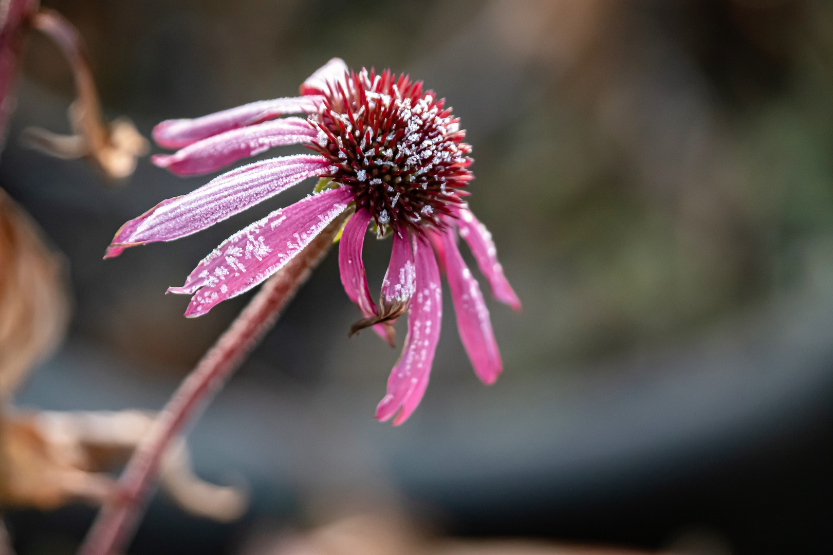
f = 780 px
**Question:** Along whichever side is longest, how long is the drooping petal at 216,200? Reply in plain English.
**Answer:** It comes to about 40 millimeters.

